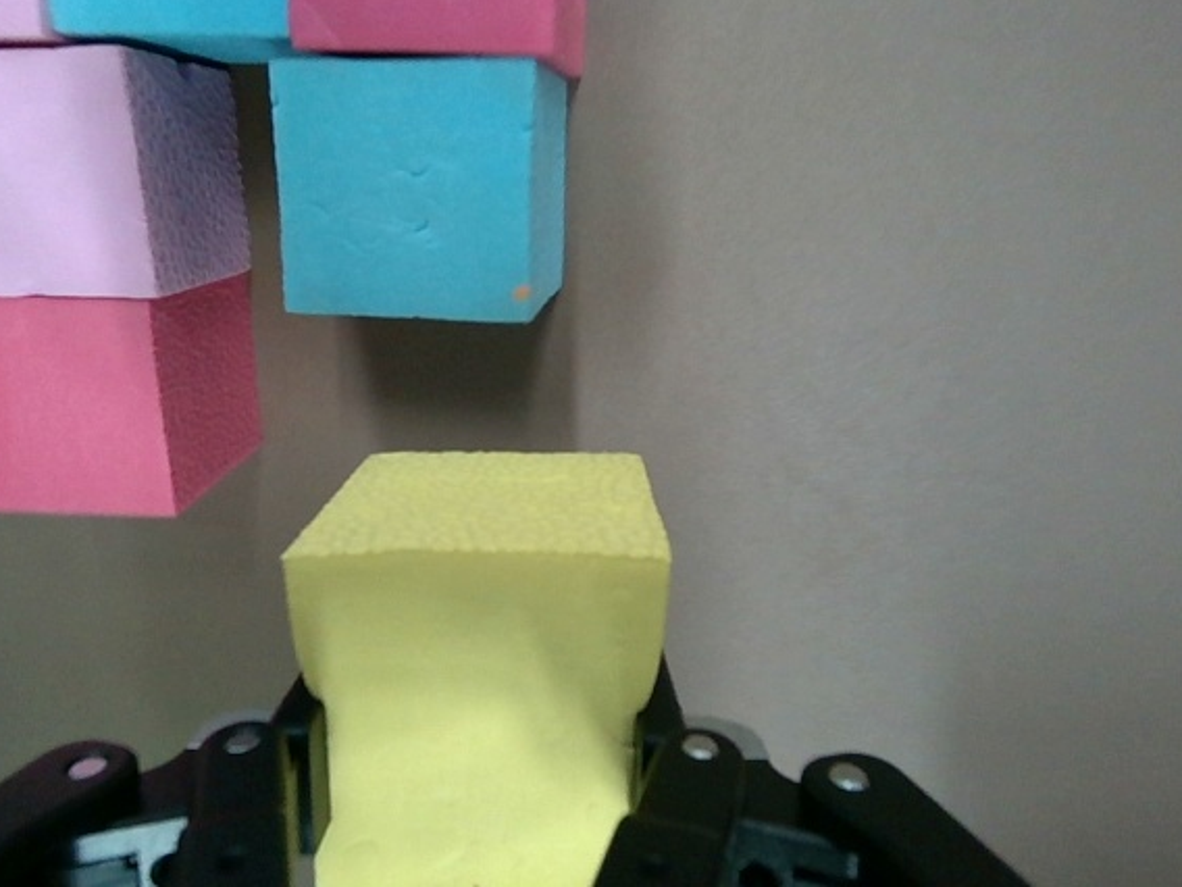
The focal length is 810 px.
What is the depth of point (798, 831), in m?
0.10
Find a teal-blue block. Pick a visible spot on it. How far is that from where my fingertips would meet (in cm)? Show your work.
Where the fingertips would meet: pixel (492, 701), depth ≈ 16.4 cm
Teal-blue block: pixel (419, 163), depth ≈ 18.3 cm
Forward = object depth - fingertip depth = 18.3 - 16.4 = 1.9 cm
Right of the fingertips ≈ -1.8 cm
Down from the fingertips ≈ -11.5 cm
Total distance = sqrt(forward^2 + right^2 + down^2) = sqrt(1.9^2 + (-1.8)^2 + (-11.5)^2) = 11.8 cm
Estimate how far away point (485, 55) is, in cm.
17.7
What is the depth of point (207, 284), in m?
0.23
